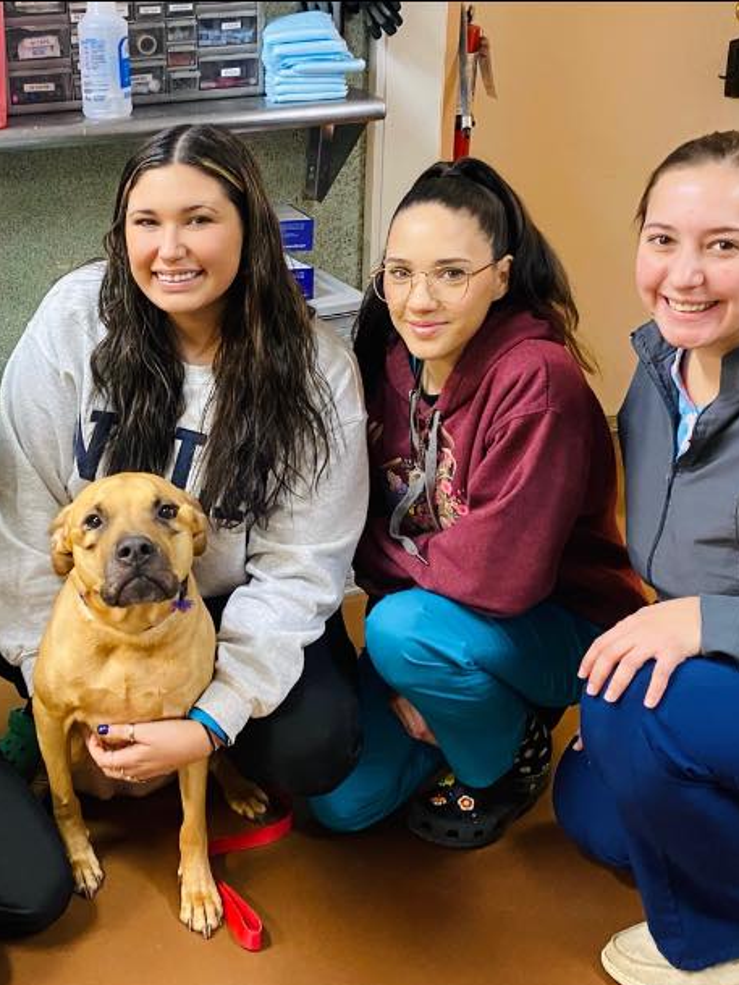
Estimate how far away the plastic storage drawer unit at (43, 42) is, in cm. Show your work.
Opposite edges: (6, 45), (71, 41)
Physical size ≈ 10.7 cm
Size in pixels = √((71 - 6)² + (45 - 41)²) = 65 px
Focal length ≈ 1320 px
Distance = focal length · physical size / size in pixels = 1320 · 10.7 / 65 = 217.3 cm
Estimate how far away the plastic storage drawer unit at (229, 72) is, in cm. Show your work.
Opposite edges: (198, 73), (260, 71)
Physical size ≈ 10.9 cm
Size in pixels = √((260 - 198)² + (73 - 71)²) = 62 px
Distance = focal length · physical size / size in pixels = 1320 · 10.9 / 62 = 232.1 cm
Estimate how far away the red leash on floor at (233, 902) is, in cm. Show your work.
Opposite edges: (283, 815), (252, 952)
Physical size ≈ 18.8 cm
Size in pixels = √((283 - 252)² + (952 - 815)²) = 140 px
Distance = focal length · physical size / size in pixels = 1320 · 18.8 / 140 = 177.3 cm
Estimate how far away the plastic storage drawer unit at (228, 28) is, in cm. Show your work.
Opposite edges: (196, 25), (260, 25)
Physical size ≈ 11.1 cm
Size in pixels = 260 - 196 = 64 px
Distance = focal length · physical size / size in pixels = 1320 · 11.1 / 64 = 228.9 cm
